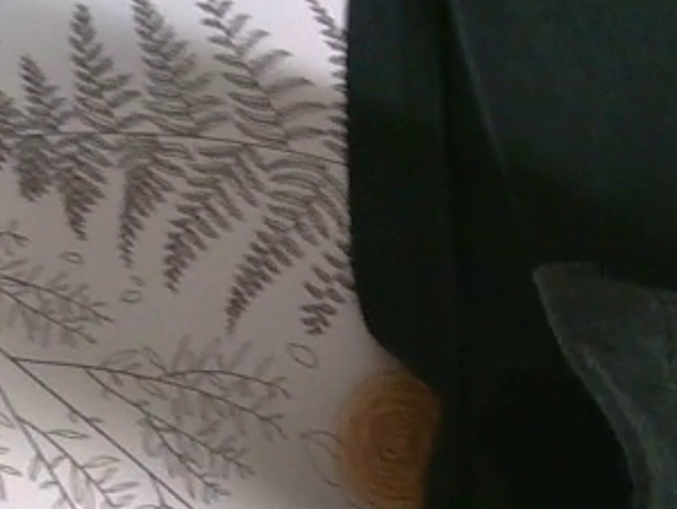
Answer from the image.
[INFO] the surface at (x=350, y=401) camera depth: 23.1cm
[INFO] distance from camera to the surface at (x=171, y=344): 21.5cm
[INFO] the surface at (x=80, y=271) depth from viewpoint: 21.0cm
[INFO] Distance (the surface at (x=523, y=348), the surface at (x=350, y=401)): 4.9cm
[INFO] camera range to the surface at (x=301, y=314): 23.2cm
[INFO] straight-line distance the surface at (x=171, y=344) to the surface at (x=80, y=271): 2.8cm
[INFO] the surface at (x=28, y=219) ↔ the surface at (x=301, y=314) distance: 7.3cm
